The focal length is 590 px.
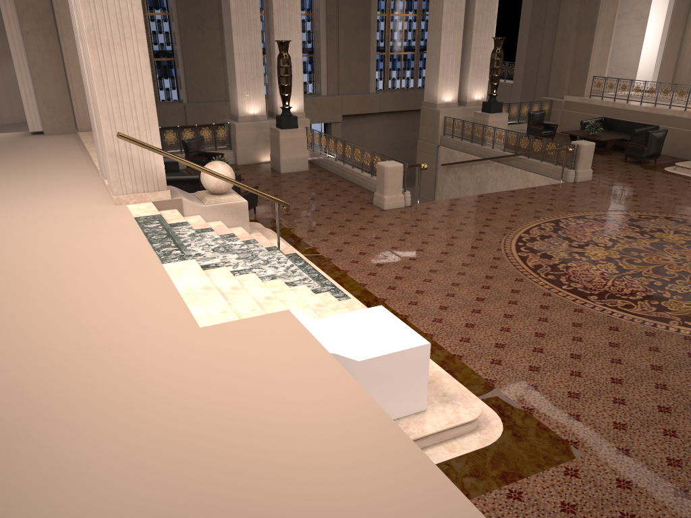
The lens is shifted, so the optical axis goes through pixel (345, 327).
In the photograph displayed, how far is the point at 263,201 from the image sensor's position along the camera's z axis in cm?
1174

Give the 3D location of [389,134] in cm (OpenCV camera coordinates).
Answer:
(181, -789, 2433)

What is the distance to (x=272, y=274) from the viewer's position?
22.3ft

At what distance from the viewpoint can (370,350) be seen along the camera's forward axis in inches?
188

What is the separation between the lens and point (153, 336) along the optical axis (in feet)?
15.3

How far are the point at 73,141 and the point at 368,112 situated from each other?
13205 millimetres

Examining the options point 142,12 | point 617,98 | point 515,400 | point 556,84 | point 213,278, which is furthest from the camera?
point 556,84

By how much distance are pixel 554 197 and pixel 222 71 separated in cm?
1325

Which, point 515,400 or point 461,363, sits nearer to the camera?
point 515,400

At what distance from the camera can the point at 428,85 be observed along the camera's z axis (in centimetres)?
1697

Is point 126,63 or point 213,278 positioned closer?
point 213,278

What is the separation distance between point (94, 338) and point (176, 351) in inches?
28.1

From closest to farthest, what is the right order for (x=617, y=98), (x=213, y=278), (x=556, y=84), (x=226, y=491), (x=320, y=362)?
(x=226, y=491) < (x=320, y=362) < (x=213, y=278) < (x=617, y=98) < (x=556, y=84)

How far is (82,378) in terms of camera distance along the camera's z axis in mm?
4103

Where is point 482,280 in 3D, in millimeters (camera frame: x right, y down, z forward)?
(1869, -633, 8131)

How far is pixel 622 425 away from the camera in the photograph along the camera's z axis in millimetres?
5228

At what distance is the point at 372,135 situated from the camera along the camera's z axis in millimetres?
24005

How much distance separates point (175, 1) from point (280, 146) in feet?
29.4

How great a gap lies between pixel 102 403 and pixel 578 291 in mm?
6218

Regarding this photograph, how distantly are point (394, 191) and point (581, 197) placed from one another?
3899 mm

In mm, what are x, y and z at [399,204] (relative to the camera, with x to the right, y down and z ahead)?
(1032, -2342, 11300)

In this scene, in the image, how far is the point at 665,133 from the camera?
14.3 metres

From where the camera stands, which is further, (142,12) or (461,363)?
(142,12)
